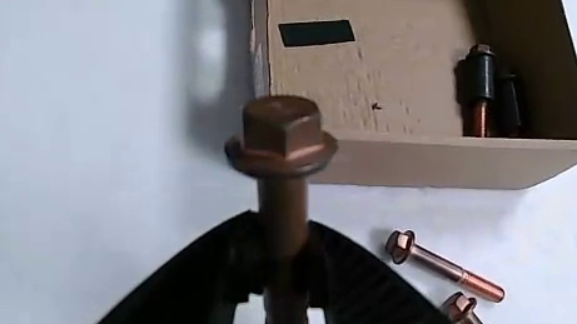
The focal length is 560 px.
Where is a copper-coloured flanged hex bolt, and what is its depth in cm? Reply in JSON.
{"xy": [401, 245], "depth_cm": 31.4}
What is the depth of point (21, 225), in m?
0.28
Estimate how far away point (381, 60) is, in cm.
38.5
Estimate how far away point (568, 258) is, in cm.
35.8
